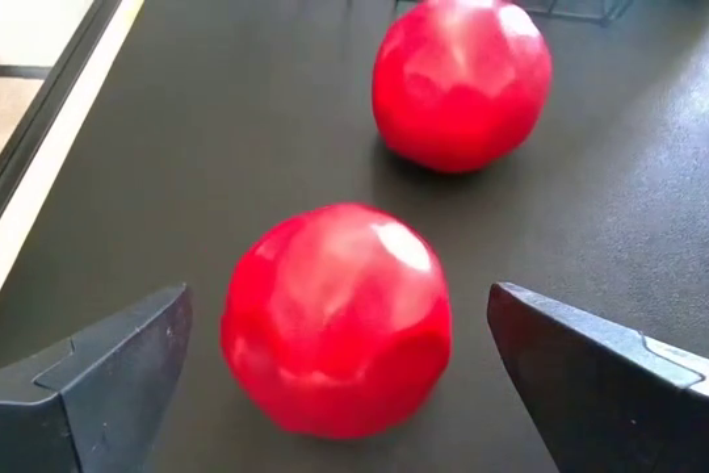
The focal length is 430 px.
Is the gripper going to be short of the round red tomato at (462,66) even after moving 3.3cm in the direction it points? Yes
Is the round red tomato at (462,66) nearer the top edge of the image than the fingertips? Yes
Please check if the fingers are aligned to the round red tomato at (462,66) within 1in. No
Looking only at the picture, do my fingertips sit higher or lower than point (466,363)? Higher
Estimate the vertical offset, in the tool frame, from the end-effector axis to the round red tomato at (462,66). 6.0cm up
